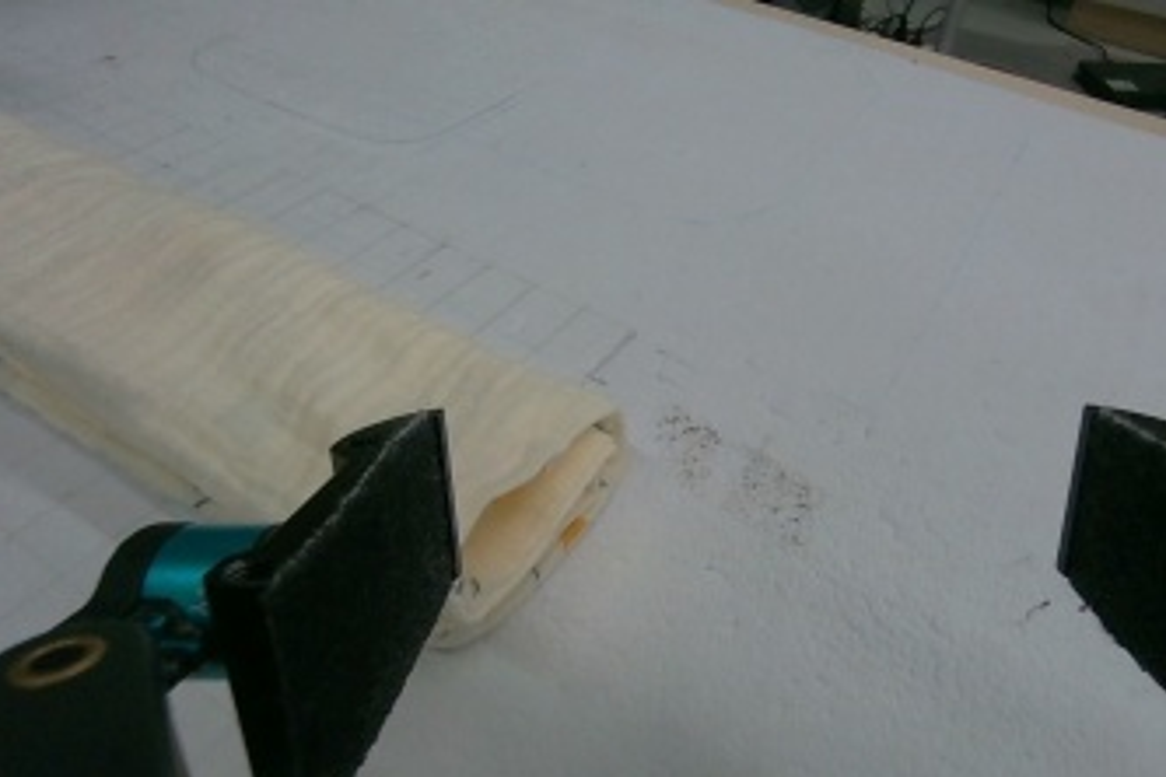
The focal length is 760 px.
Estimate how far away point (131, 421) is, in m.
0.18
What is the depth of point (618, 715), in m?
0.16
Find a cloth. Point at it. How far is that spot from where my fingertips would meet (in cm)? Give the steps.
Where the fingertips would meet: pixel (738, 463), depth ≈ 11.2 cm
Cloth: pixel (176, 337), depth ≈ 19.4 cm
Forward = object depth - fingertip depth = 19.4 - 11.2 = 8.2 cm
Right of the fingertips ≈ -13.7 cm
Down from the fingertips ≈ -2.7 cm
Straight-line distance = √(forward² + right² + down²) = √(8.2² + (-13.7)² + (-2.7)²) = 16.2 cm
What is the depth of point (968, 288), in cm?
26.2
